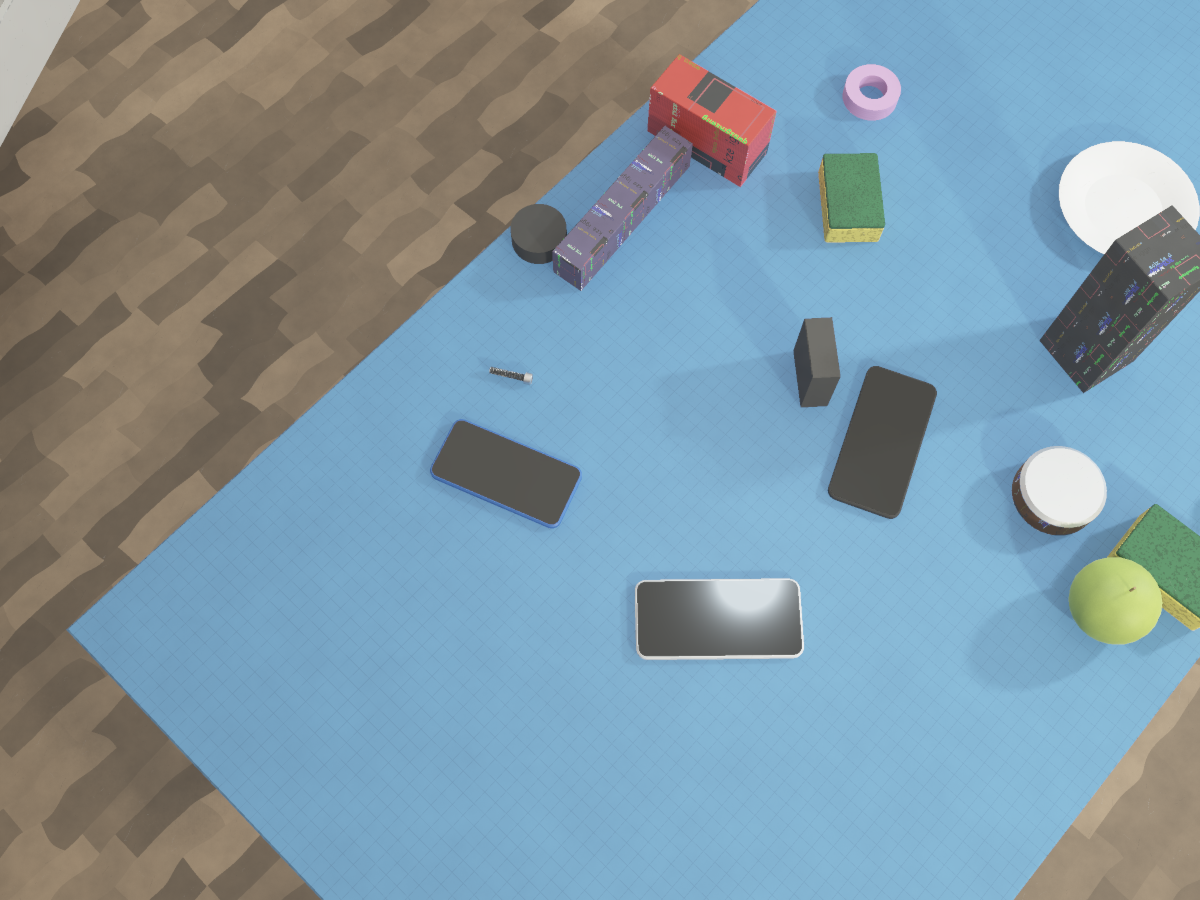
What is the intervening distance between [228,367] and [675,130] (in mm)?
935

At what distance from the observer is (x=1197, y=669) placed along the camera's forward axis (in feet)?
6.12

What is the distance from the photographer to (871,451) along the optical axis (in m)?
1.30

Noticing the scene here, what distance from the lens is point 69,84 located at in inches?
86.96

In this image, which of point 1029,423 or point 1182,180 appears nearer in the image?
point 1029,423

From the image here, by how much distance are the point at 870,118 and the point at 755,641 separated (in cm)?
61.8

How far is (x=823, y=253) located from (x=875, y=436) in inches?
8.63

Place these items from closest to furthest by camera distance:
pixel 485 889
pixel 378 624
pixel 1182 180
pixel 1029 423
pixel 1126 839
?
pixel 485 889 < pixel 378 624 < pixel 1029 423 < pixel 1182 180 < pixel 1126 839

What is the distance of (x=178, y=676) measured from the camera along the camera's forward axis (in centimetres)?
121.9

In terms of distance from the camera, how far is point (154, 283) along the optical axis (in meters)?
2.07

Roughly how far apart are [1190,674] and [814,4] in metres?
1.10

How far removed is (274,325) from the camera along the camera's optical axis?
2048 millimetres

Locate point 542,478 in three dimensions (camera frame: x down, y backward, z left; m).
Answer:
(0.029, -1.285, 0.058)

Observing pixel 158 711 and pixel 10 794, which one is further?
pixel 10 794

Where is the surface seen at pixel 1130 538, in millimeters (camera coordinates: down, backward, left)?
(85, -1237, -511)

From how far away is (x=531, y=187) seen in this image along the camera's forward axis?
7.034 ft

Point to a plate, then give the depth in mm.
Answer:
(1122,191), 1415 mm

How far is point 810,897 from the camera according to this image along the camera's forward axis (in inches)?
45.40
